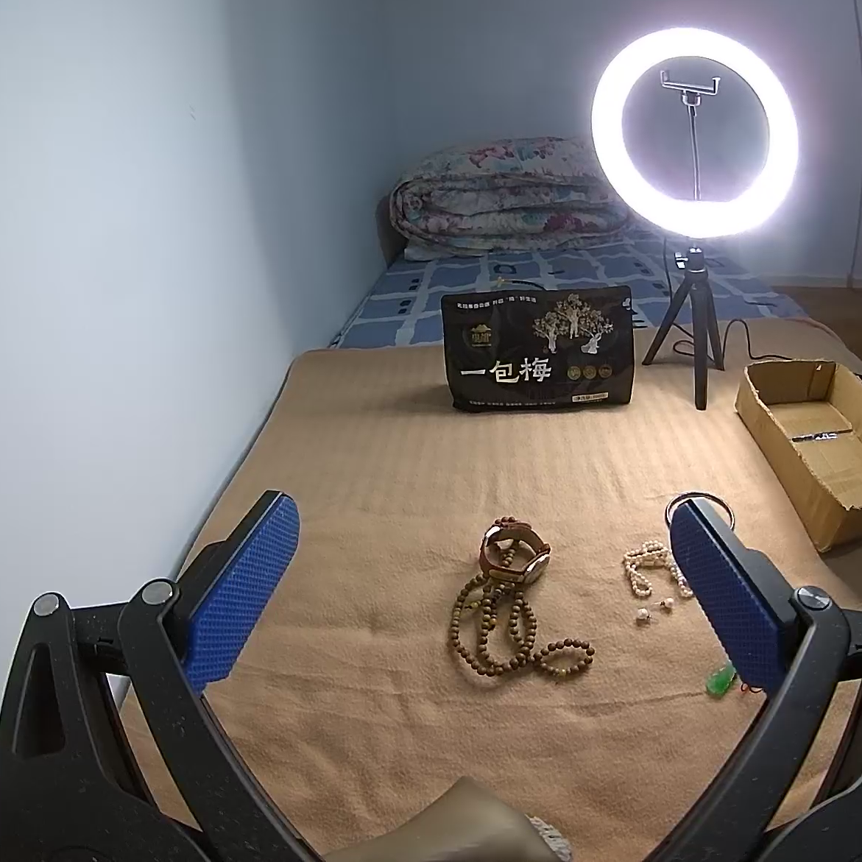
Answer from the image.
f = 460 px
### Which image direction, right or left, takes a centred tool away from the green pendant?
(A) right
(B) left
B

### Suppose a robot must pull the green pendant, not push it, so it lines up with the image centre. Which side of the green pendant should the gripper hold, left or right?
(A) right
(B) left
B

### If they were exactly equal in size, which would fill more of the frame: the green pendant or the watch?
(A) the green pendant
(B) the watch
A

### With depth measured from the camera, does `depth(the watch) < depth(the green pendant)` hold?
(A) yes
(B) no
B

